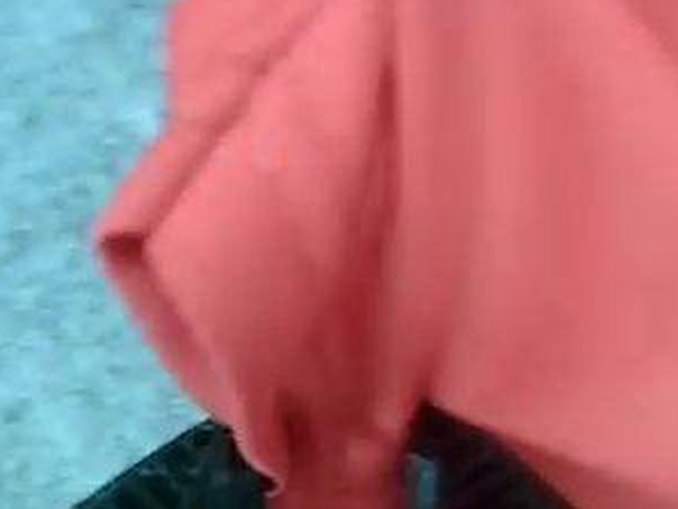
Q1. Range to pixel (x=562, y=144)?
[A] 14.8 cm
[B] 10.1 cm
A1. B

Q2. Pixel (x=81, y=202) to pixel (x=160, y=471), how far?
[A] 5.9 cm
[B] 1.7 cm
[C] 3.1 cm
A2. C

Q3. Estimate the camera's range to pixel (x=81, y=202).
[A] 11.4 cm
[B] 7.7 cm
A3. A

